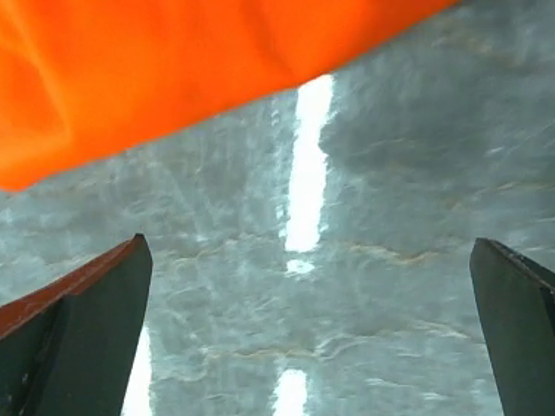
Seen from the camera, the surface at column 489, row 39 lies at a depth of 170 mm.
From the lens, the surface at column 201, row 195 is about 231 mm away.
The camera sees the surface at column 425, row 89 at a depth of 183 mm.
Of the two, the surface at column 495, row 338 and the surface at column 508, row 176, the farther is the surface at column 508, row 176.
